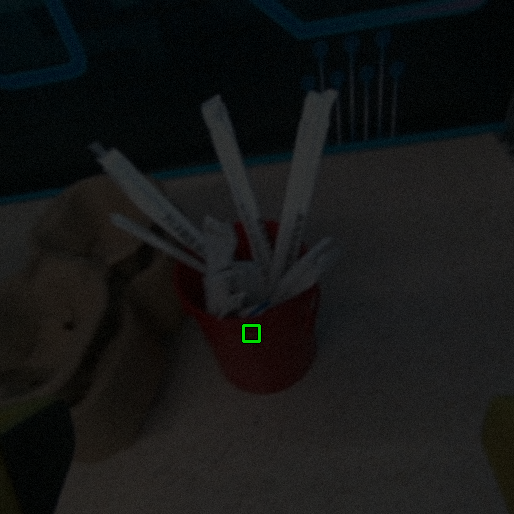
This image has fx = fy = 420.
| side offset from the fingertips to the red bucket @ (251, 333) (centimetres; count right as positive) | -1.4 |
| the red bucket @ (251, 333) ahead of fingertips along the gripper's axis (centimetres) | 16.4 |
